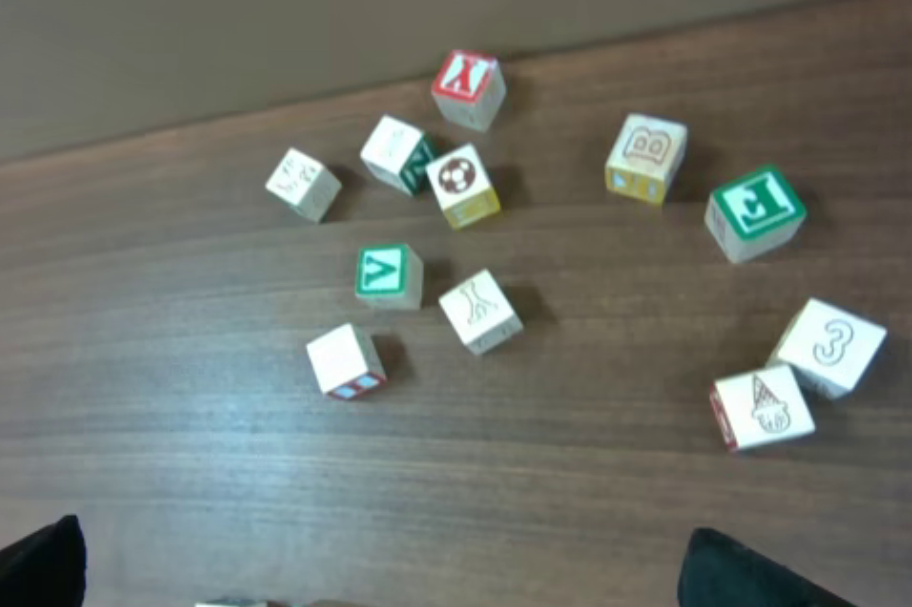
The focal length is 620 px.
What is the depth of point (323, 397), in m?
0.372
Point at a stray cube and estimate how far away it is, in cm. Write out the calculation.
Pixel: (832, 340)
Edges: (804, 387), (848, 313)
Apparent size = √((848 − 804)² + (387 − 313)²) = 86 px
True size ≈ 3.6 cm
Distance from the camera = focal length × true size / apparent size = 620 × 3.6 / 86 = 26.0 cm
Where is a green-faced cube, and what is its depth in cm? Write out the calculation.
Pixel: (756, 209)
Edges: (737, 179), (770, 248)
Apparent size = √((770 − 737)² + (248 − 179)²) = 76 px
True size ≈ 3.6 cm
Distance from the camera = focal length × true size / apparent size = 620 × 3.6 / 76 = 29.4 cm
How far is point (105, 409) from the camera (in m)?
0.432
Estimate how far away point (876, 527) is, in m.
0.262
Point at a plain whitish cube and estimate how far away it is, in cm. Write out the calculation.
Pixel: (760, 409)
Edges: (751, 373), (769, 441)
Apparent size = √((769 − 751)² + (441 − 373)²) = 70 px
True size ≈ 2.9 cm
Distance from the camera = focal length × true size / apparent size = 620 × 2.9 / 70 = 25.7 cm
